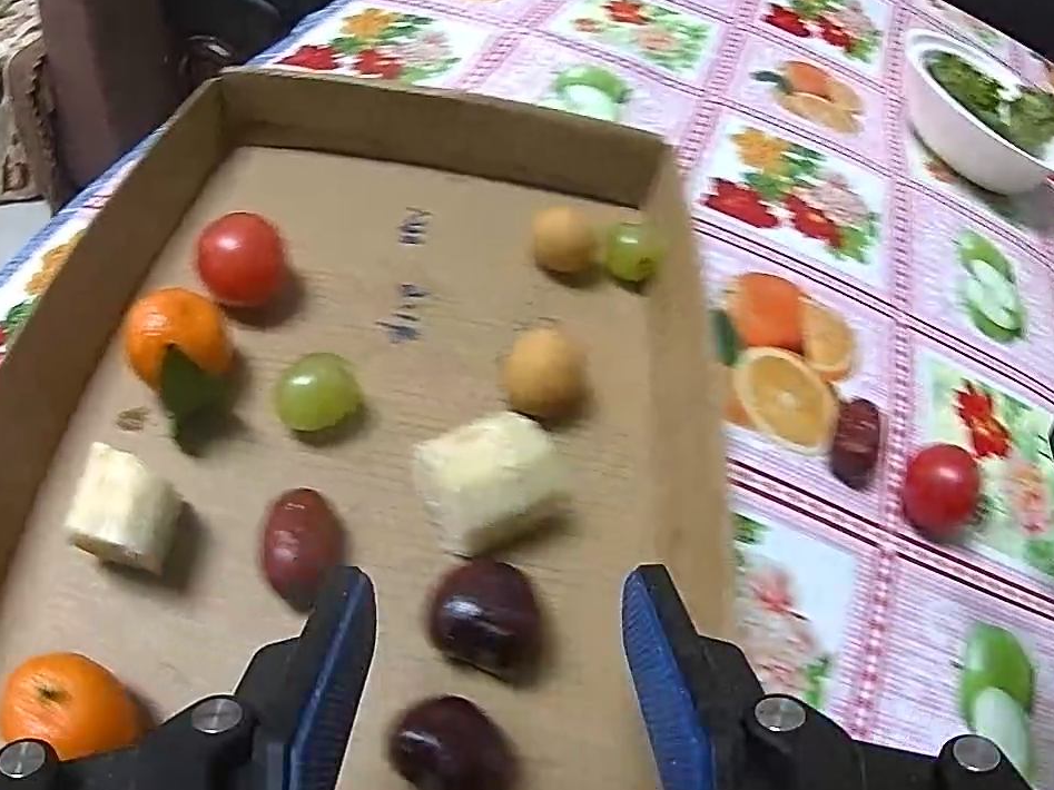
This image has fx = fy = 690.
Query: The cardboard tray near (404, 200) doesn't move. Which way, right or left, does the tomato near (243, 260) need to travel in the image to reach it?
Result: Right.
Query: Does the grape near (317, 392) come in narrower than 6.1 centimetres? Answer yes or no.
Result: Yes.
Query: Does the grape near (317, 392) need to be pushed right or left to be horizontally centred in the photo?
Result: Right.
